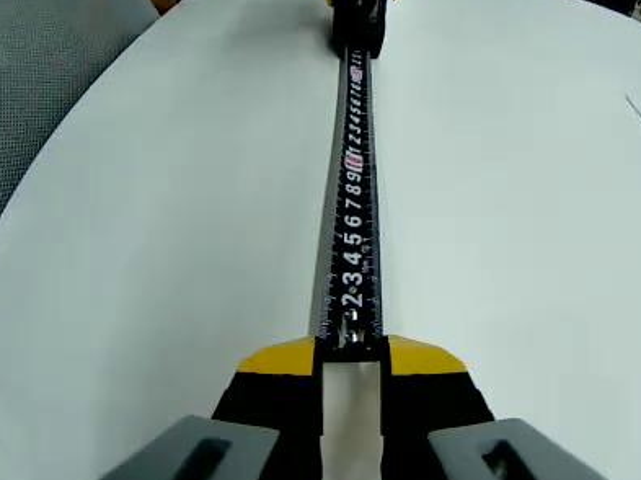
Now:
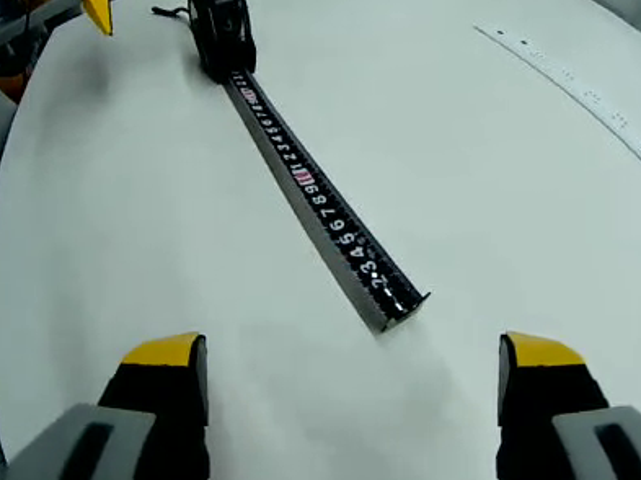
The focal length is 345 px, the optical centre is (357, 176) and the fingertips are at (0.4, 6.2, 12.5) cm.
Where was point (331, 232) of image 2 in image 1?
[340, 225]
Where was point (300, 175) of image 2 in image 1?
[352, 160]
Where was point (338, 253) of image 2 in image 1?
[330, 248]
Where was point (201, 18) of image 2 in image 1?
out of view
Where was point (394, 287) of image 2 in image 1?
[362, 314]
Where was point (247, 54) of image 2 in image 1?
[373, 37]
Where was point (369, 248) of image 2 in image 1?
[366, 260]
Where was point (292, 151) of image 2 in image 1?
[361, 136]
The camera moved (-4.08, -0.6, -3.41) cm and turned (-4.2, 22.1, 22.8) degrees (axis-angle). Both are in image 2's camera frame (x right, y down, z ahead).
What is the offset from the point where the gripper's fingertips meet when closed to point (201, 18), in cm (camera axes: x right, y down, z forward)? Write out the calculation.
Match in image 1: out of view, so can't triangulate
Depth: about 25.0 cm
Right of the camera: about -13.3 cm
Down from the camera: about -13.4 cm
Offset = (right, down, depth) - fingertips = (-13.3, -13.4, 25.0) - (0.4, 6.2, 12.5) = (-13.7, -19.6, 12.5) cm
Between the fingers? no
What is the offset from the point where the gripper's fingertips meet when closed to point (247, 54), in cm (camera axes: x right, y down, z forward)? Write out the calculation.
Match in image 1: (373, 37)
Lens distortion: too large to triangulate
Depth: about 27.5 cm
Right of the camera: about -9.5 cm
Down from the camera: about -10.6 cm
Offset = (right, down, depth) - fingertips = (-9.5, -10.6, 27.5) - (0.4, 6.2, 12.5) = (-9.9, -16.8, 15.0) cm
Between the fingers? no
